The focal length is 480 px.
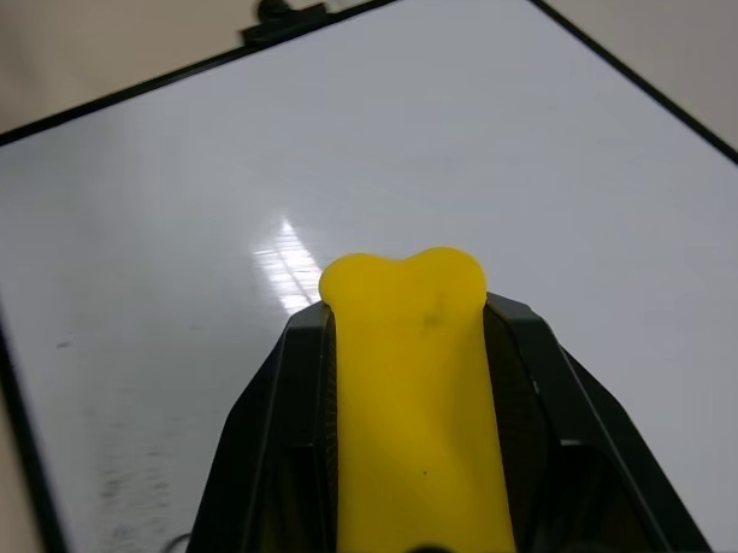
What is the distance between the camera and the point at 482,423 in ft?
0.277

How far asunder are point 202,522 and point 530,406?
4.5cm

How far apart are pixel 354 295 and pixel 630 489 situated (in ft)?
0.182

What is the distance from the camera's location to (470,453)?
81mm

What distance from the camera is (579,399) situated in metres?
0.066

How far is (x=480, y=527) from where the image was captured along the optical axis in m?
0.075

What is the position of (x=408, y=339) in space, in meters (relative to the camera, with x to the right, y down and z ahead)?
(0.007, 0.011, 0.088)

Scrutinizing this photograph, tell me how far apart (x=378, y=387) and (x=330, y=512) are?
2.5cm

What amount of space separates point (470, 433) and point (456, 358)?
1.3 centimetres

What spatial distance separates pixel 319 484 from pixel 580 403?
0.037 meters

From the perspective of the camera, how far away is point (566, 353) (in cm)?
7.6

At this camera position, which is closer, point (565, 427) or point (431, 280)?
point (565, 427)

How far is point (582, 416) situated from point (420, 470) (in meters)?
0.028

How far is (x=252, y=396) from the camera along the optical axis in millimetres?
68

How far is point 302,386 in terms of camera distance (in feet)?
0.220

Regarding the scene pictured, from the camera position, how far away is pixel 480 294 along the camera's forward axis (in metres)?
0.097

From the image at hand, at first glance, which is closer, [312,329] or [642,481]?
[642,481]

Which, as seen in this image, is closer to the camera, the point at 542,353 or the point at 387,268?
the point at 542,353

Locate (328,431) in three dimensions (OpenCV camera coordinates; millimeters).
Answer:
(-6, 21, 64)

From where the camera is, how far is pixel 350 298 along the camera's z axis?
0.311 feet

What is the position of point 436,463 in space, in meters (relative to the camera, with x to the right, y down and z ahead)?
(0.011, 0.031, 0.080)
